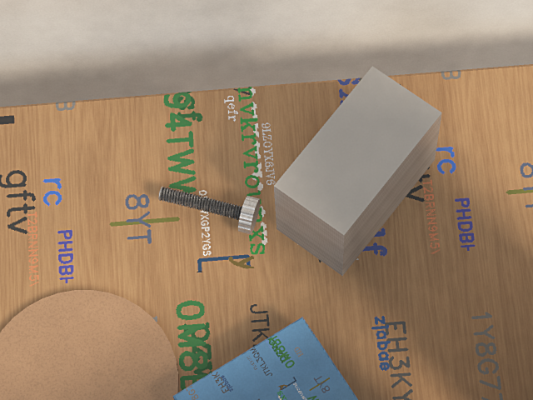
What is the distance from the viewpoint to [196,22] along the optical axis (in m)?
0.987

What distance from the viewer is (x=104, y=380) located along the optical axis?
2.917 feet

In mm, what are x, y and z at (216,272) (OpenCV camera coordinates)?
(-26, 38, 913)

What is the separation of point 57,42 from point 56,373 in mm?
208

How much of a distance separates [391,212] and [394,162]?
0.058 meters

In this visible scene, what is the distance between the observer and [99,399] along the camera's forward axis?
88.6 cm

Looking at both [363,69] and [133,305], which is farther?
[363,69]

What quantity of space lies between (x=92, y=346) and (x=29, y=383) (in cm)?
3.7

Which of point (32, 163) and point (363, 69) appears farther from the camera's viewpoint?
point (363, 69)

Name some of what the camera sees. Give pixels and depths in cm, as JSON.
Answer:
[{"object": "block", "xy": [356, 170], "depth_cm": 86.6}]

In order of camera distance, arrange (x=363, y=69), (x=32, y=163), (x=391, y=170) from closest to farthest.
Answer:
(x=391, y=170), (x=32, y=163), (x=363, y=69)

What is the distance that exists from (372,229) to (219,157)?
0.308 feet

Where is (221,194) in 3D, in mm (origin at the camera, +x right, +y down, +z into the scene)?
(-24, -3, 929)

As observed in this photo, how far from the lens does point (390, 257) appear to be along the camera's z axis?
0.913 metres

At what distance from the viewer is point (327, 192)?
2.829 feet

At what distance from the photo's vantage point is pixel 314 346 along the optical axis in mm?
870

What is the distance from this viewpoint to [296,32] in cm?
100.8

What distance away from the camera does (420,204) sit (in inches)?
36.36
